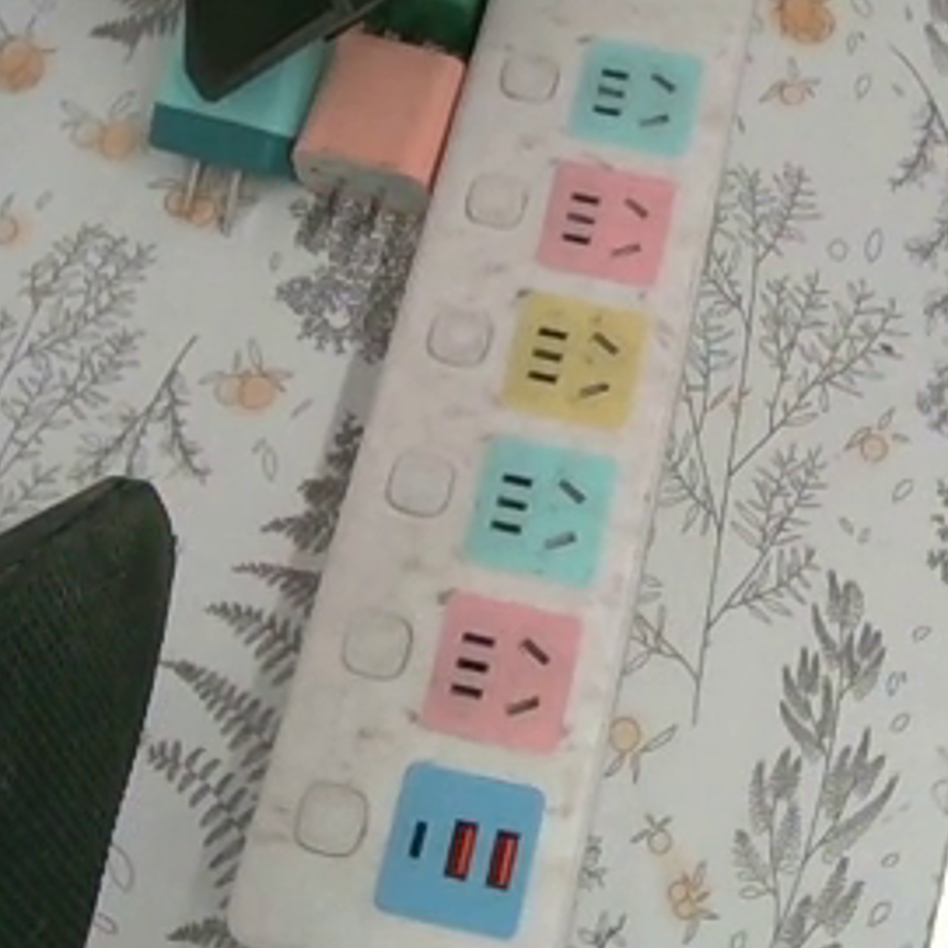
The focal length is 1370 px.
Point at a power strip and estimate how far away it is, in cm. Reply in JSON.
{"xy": [522, 512], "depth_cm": 35.0}
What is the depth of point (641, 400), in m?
0.362
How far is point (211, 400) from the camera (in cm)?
39.0
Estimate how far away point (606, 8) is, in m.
0.408
